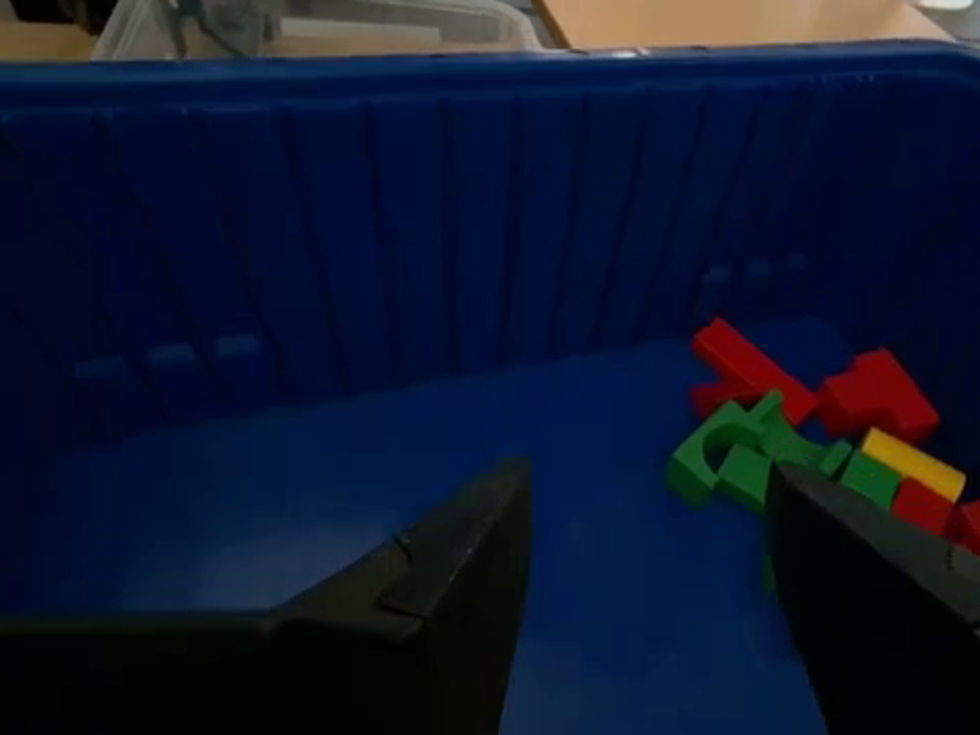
Along the gripper's pointing direction, the long red block at x=723, y=348 lies ahead of the fingertips by 33 cm.
Seen from the wrist camera, the long red block at x=723, y=348 is offset from the fingertips by 8 cm right.
The yellow block at x=887, y=448 sits 34 cm from the gripper's fingertips.
